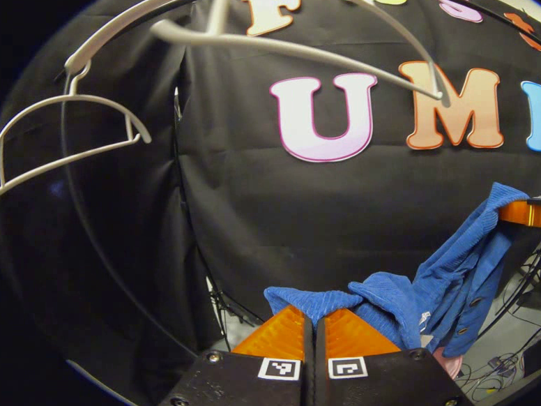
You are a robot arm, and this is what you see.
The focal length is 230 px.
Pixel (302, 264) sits 0.689 meters from the camera.
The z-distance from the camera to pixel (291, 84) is 0.554 meters.
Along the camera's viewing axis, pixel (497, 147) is 0.359 meters out.
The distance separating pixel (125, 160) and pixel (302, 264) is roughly 0.643 meters.
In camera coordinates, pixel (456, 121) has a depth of 0.390 meters.
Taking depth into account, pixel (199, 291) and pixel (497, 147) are 1.183 meters apart.
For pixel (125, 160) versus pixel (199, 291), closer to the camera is pixel (125, 160).
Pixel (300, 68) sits 0.532 meters from the camera.
